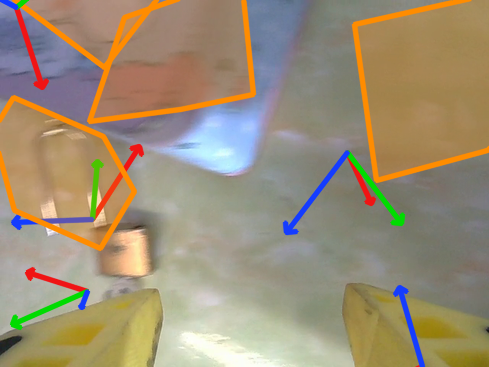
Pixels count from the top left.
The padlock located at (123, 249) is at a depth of 15cm.
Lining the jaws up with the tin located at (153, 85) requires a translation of 3cm to the left and 6cm up.
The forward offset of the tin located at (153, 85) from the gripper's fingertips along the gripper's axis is 2cm.
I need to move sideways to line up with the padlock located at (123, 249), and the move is 6cm to the left.
